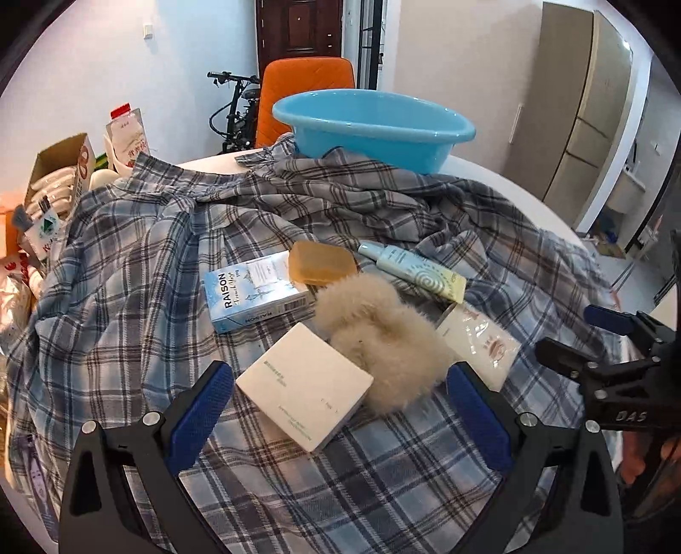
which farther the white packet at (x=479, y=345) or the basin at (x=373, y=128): The basin
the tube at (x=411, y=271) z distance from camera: 23.1 centimetres
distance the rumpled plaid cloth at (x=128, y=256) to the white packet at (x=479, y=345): 33.5 centimetres
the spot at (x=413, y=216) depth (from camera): 27.0 centimetres
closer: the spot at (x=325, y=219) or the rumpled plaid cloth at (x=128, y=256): The rumpled plaid cloth at (x=128, y=256)
